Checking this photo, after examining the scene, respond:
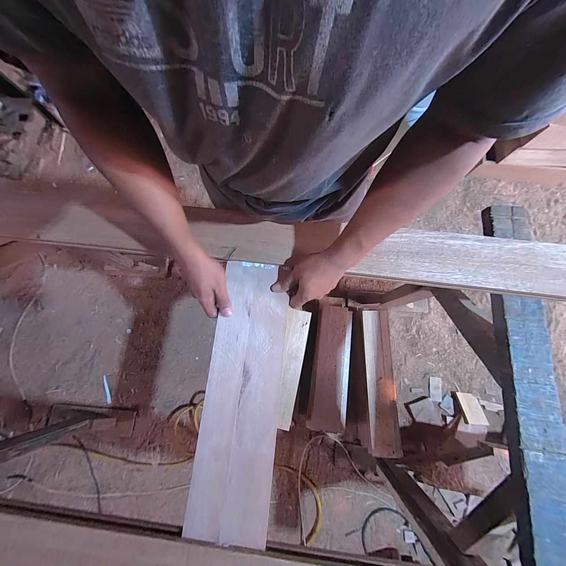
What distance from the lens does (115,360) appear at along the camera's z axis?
1.221 metres

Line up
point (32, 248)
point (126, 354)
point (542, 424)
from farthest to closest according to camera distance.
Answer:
point (126, 354)
point (32, 248)
point (542, 424)

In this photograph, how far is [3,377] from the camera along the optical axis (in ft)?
3.994

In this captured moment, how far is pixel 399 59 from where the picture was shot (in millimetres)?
143

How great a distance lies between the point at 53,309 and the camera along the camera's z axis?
4.281 ft

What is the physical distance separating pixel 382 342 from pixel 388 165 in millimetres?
848

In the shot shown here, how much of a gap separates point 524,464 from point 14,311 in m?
2.059

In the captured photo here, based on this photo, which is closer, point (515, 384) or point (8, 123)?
point (515, 384)

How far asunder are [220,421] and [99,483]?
43.92 inches

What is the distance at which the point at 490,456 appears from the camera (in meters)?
0.762

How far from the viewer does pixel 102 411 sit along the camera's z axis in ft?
3.717

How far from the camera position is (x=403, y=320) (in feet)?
4.035

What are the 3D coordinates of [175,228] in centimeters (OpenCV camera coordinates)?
(-18.0, -9.2, 40.1)

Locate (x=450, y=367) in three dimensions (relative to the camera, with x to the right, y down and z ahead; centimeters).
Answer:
(79.1, 39.9, 113.6)

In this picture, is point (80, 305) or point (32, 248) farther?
point (80, 305)

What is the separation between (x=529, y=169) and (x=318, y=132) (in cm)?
187.9

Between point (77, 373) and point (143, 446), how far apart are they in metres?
0.492

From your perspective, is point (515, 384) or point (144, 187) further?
point (515, 384)

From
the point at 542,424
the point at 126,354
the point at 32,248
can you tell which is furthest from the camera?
the point at 126,354

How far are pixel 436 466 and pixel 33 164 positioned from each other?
2.433m

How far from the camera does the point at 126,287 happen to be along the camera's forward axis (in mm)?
1320

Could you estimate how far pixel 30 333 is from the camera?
4.175 feet

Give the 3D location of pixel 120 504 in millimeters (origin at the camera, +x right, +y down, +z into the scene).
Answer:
(-678, 925, 1005)
